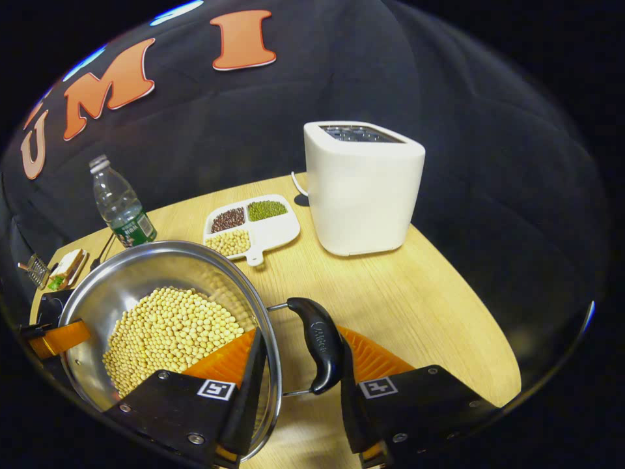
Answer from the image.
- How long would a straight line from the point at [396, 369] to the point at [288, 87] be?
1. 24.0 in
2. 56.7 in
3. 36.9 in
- 1
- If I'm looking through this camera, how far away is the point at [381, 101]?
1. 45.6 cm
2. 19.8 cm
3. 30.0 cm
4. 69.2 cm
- 1
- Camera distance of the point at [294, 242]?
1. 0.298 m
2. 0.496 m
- 1
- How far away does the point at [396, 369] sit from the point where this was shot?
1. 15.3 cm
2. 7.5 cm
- 2
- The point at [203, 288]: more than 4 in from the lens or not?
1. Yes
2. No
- 1
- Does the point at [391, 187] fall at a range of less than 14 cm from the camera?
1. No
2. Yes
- 1
